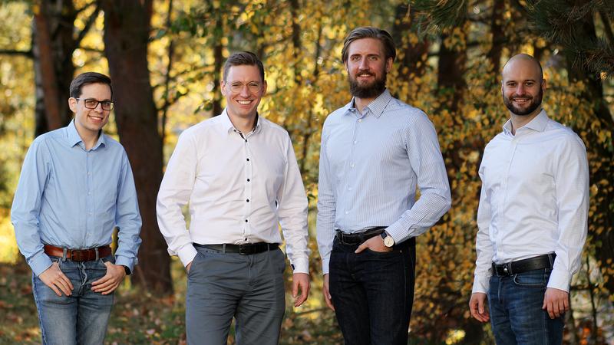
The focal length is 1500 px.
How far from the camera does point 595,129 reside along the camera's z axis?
13189mm

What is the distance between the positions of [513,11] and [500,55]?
1.18 m

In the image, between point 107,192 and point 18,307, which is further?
point 18,307

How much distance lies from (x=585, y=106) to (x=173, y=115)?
2437cm

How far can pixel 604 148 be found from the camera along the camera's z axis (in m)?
13.3

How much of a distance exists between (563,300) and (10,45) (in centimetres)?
2645

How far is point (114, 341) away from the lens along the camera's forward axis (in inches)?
575

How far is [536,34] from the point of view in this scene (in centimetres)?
1319

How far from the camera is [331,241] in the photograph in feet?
29.0

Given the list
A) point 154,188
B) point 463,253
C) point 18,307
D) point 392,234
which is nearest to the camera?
point 392,234

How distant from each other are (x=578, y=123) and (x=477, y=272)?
190 inches

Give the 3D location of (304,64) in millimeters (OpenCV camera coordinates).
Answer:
(-28, -1105, 15339)

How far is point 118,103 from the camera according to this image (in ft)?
67.9

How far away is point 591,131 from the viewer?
1338 cm

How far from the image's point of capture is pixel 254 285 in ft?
26.7

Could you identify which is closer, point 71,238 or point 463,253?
point 71,238

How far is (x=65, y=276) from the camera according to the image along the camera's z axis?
8.19 metres

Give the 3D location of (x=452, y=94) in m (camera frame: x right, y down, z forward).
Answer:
(1.43, -0.76, 14.67)

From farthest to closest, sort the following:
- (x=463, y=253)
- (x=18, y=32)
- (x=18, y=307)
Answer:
(x=18, y=32), (x=18, y=307), (x=463, y=253)

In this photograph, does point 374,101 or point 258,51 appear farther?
point 258,51

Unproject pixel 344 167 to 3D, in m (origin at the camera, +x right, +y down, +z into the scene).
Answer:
(0.21, -0.03, 8.62)

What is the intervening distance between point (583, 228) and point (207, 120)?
224cm

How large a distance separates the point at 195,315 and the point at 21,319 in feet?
28.8
